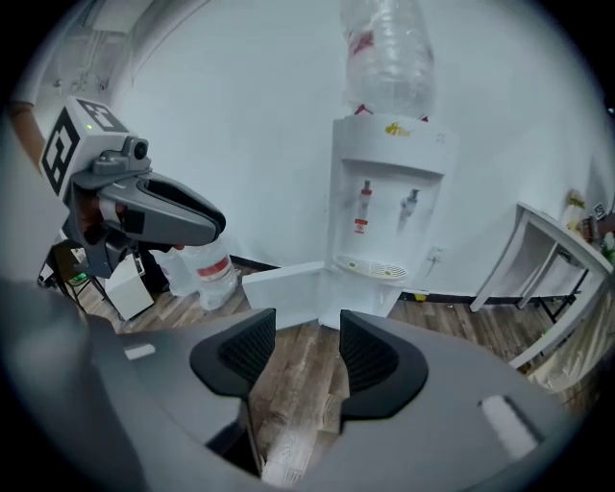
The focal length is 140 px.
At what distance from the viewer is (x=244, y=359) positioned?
0.070 m

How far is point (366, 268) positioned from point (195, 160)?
1.148 metres

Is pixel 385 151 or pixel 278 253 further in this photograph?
pixel 278 253

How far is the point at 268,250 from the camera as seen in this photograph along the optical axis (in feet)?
3.026

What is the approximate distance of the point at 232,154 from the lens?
0.664m

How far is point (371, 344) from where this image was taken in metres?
0.071

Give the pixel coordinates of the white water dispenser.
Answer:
(386, 207)

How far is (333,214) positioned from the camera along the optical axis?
0.388 meters

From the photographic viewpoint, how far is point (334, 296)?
1.900ft

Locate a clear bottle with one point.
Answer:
(384, 54)

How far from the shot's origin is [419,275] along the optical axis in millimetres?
686

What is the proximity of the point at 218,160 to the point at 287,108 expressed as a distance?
49.5 cm

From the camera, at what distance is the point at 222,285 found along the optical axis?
786mm

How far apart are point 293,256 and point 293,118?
719 millimetres

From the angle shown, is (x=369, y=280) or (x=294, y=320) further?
(x=294, y=320)

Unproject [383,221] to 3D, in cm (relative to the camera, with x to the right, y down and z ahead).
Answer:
(21.1, -5.4, 36.9)

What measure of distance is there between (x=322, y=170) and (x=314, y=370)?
0.867 m

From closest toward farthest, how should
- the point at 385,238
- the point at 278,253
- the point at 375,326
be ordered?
the point at 375,326
the point at 385,238
the point at 278,253

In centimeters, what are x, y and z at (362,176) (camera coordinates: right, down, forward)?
(13.7, -16.0, 32.8)
